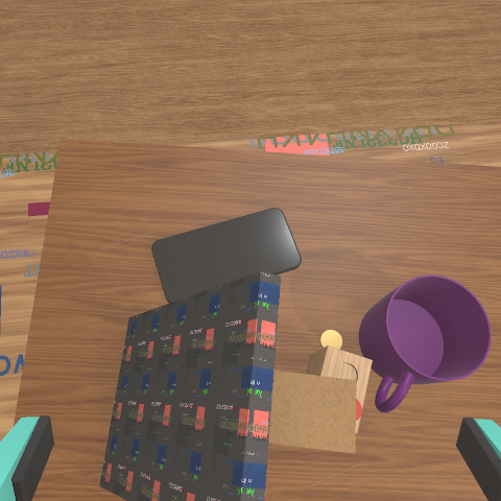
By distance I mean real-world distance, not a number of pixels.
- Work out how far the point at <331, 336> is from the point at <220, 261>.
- approximately 5.5 inches
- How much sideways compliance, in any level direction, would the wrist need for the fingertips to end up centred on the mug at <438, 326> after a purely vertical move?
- approximately 8.8 inches
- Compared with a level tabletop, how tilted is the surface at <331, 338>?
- approximately 0°
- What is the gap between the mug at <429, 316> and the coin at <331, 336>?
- approximately 0.7 inches
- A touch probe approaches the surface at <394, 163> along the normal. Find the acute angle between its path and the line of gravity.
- approximately 1°
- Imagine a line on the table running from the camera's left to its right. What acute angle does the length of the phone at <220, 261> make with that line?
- approximately 19°
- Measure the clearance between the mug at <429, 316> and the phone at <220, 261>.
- approximately 3.4 inches
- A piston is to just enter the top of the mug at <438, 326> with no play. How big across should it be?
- approximately 3.6 inches
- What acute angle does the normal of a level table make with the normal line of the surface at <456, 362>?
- approximately 88°
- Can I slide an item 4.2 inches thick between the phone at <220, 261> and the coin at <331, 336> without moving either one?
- no
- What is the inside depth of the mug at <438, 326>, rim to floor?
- approximately 3.1 inches
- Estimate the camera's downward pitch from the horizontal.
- approximately 69°
